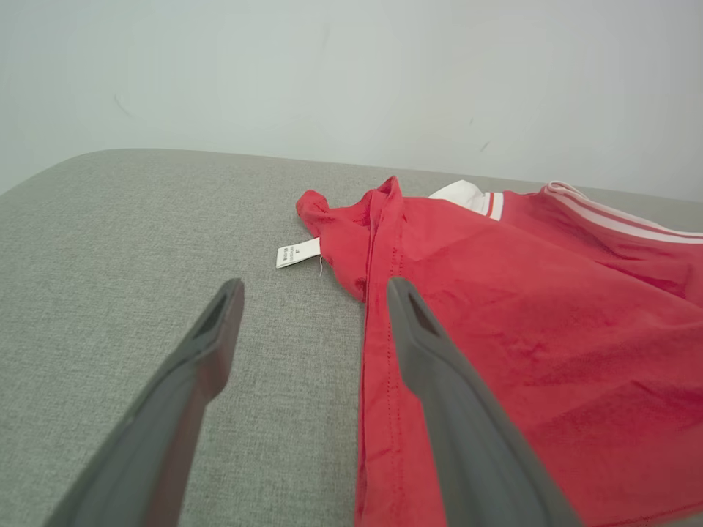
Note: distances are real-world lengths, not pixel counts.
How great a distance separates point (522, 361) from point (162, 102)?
1.964ft

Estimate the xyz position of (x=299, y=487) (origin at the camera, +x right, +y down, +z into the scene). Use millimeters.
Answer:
(-22, 98, 147)

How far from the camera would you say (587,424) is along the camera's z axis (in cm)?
17.7

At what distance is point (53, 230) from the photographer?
255 millimetres

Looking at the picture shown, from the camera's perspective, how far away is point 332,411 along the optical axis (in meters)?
0.17

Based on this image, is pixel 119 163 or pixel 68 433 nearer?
pixel 68 433

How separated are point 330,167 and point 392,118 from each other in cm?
22.2

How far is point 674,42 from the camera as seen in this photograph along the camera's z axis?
53.9cm

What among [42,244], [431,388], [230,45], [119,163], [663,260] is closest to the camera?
[431,388]

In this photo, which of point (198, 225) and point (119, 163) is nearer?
point (198, 225)

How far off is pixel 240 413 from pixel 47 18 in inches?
25.15

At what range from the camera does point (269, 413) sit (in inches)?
6.57

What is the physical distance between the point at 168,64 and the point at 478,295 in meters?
0.55

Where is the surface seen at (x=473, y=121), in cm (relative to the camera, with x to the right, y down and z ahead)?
(19.1, -22.4, 59.1)

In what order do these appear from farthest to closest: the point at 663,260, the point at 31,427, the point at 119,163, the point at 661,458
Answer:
the point at 119,163 → the point at 663,260 → the point at 661,458 → the point at 31,427

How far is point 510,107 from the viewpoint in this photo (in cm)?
58.2

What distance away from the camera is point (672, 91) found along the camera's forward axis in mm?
575

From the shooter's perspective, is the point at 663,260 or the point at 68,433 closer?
the point at 68,433

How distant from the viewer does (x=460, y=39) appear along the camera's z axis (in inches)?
20.78

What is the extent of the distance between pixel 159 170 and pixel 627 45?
2.180 ft

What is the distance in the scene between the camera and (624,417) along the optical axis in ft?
0.59

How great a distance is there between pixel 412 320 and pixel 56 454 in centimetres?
17.0

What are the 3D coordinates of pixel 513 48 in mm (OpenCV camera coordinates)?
(232, -309, 539)
